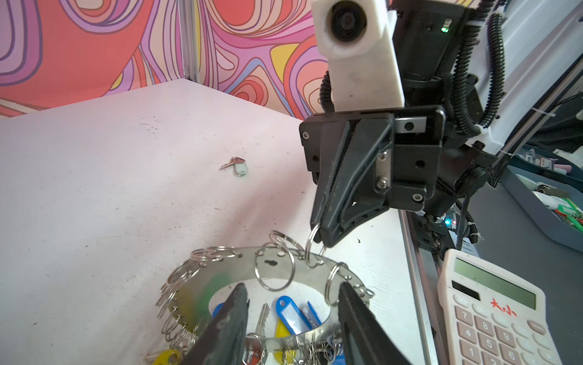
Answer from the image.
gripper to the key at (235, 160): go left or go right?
left

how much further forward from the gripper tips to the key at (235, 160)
Roughly 0.315 meters ahead of the tips.

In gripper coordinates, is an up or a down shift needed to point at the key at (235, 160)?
Move the gripper down.

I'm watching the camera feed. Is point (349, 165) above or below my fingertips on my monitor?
Point (349, 165) appears above the fingertips in the picture.

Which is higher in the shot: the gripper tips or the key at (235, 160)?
In the shot, the key at (235, 160) appears higher than the gripper tips.

